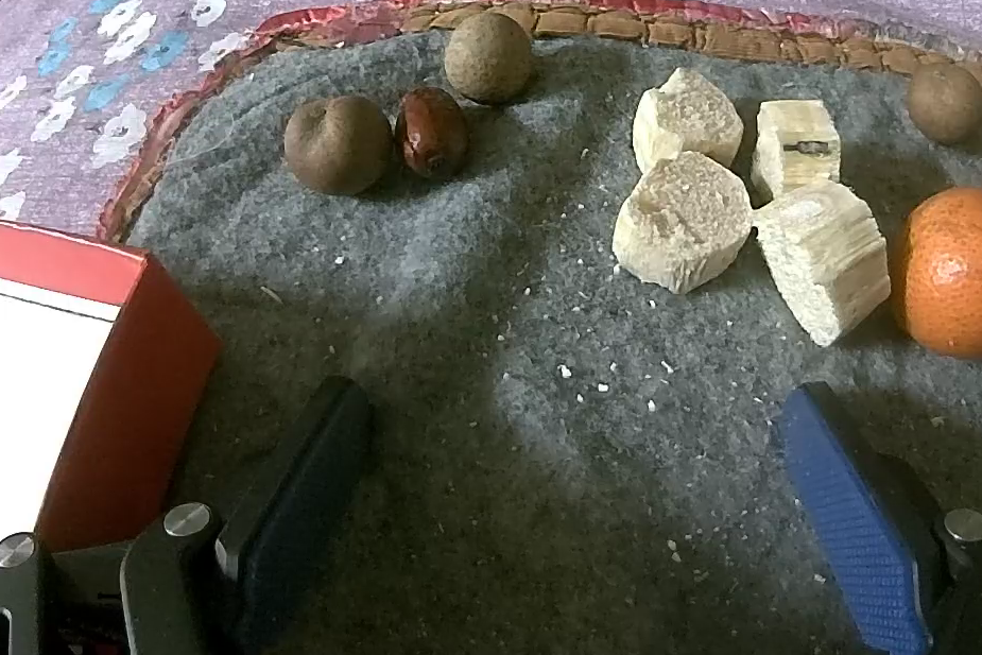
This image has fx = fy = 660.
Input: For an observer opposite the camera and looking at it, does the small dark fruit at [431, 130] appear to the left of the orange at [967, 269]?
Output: no
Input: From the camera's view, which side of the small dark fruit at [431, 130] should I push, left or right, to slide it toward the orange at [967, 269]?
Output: left
